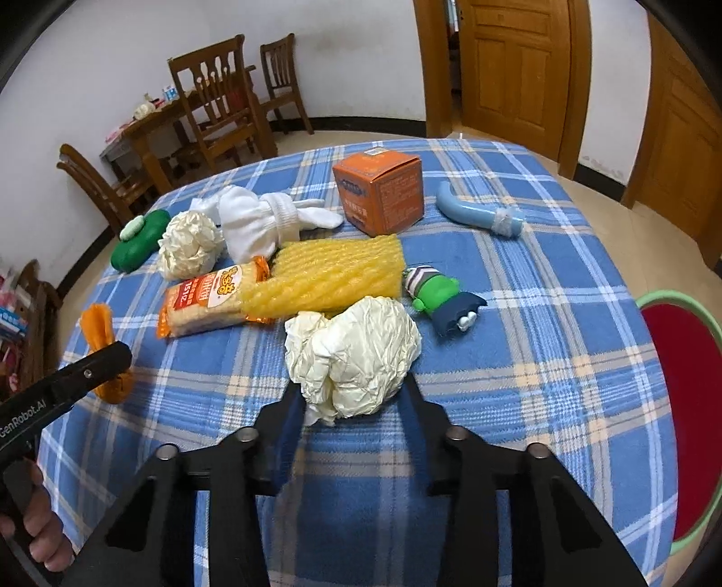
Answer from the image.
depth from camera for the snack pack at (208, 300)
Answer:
15.6 centimeters.
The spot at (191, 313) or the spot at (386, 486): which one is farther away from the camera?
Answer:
The spot at (191, 313).
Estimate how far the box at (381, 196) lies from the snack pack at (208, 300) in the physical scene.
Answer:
12.5 centimeters.
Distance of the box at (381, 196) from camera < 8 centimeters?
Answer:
No.
